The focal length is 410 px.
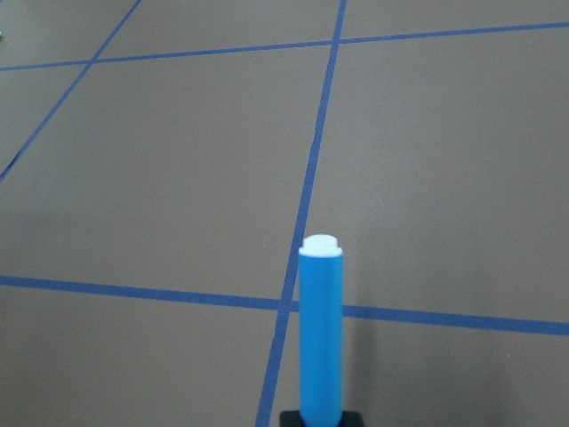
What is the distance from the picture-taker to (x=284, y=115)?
502 millimetres

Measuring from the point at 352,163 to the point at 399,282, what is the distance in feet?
0.475

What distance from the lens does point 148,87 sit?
0.597m

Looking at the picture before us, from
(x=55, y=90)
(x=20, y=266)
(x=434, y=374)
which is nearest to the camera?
(x=434, y=374)

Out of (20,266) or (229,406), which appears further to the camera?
(20,266)

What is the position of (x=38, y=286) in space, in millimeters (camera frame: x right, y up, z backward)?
(-246, -74, -410)

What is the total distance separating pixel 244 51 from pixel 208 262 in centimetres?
36.1

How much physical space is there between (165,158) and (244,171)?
0.106m

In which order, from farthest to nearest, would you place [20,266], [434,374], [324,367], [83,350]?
[20,266] > [83,350] > [434,374] > [324,367]

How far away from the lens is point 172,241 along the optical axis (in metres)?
0.414

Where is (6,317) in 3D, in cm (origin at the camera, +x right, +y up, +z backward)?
(-26.8, -10.1, -39.4)

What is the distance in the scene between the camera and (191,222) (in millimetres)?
424

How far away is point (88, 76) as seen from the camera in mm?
646

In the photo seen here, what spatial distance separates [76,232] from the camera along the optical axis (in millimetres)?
445

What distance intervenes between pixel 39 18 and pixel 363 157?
78.1 centimetres

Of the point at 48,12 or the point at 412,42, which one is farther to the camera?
the point at 48,12

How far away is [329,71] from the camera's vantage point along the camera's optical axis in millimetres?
539

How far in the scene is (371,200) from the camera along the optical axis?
400mm

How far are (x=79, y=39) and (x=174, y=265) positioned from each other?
0.561 meters

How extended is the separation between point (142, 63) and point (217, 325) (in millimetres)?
469

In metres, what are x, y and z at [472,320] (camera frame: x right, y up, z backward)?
(0.143, -0.083, -0.313)

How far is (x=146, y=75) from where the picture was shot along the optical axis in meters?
0.618
